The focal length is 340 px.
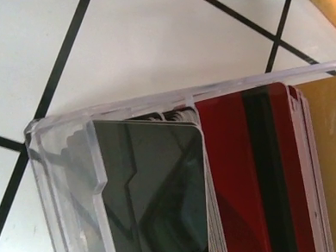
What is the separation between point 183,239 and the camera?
0.101m

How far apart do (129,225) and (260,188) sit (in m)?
0.047

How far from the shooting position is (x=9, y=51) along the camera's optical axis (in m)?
0.143

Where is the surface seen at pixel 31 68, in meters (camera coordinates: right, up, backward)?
(-0.055, 0.023, -0.145)

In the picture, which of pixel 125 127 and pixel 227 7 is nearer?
pixel 125 127

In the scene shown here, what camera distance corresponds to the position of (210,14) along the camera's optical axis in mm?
177

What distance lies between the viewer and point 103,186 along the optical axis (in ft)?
0.359

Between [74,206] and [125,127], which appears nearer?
[125,127]

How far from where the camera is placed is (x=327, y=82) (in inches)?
4.45

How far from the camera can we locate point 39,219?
0.142 m

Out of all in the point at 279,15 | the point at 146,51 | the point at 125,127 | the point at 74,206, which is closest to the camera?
the point at 125,127

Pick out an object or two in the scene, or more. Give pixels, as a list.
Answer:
- clear tray [51,182]

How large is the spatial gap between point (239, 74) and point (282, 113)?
0.075 meters

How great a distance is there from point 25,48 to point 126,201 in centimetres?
8.0

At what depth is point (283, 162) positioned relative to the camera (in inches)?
4.37

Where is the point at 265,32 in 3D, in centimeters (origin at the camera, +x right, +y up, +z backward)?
(5.4, 5.2, -18.9)

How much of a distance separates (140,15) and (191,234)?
0.349 ft

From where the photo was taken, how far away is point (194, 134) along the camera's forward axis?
9.9 centimetres
